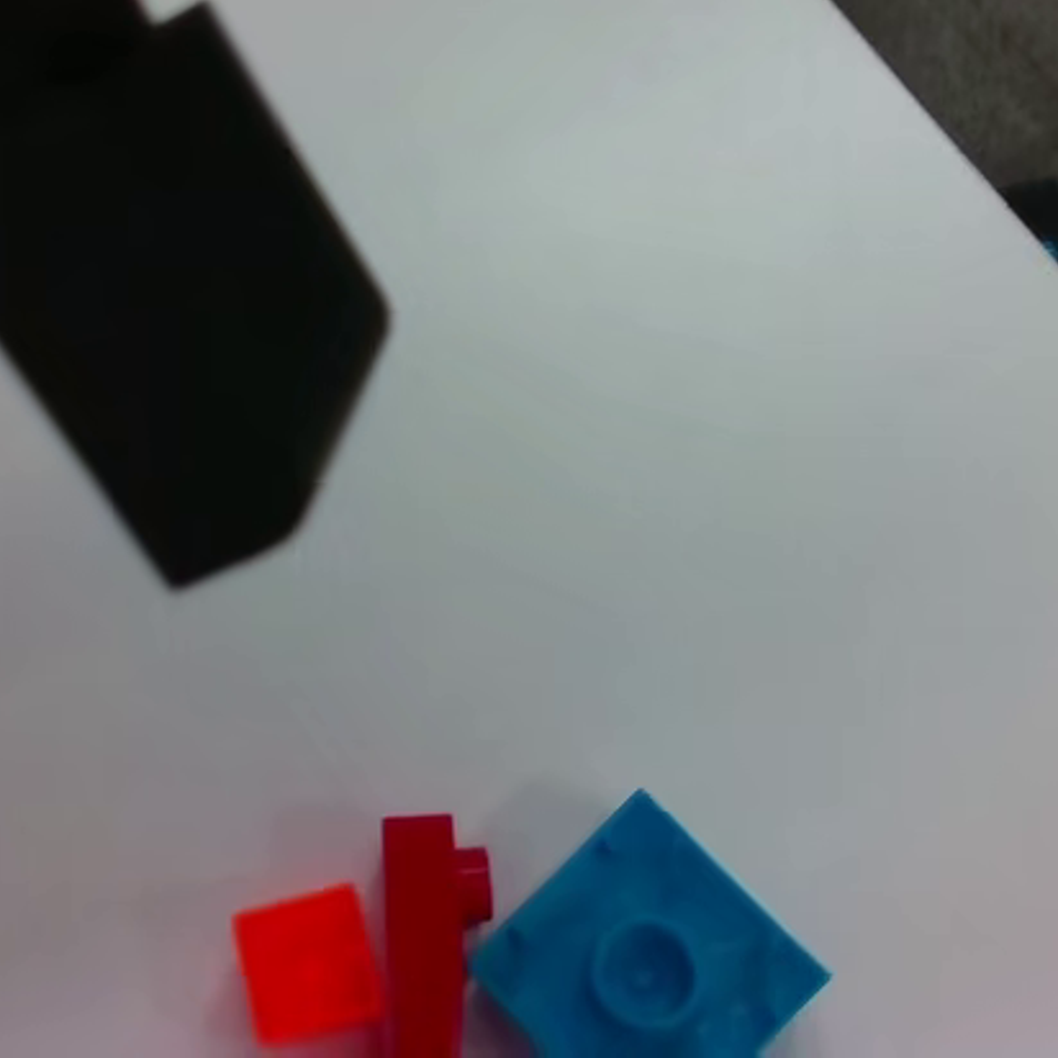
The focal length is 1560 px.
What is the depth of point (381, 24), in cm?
26.2
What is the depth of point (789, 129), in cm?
25.2
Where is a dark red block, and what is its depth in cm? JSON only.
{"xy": [432, 933], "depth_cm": 19.0}
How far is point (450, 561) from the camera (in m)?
0.223
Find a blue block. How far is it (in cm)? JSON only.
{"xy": [650, 969], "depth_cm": 19.3}
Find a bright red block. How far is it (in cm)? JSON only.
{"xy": [309, 966], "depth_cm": 19.2}
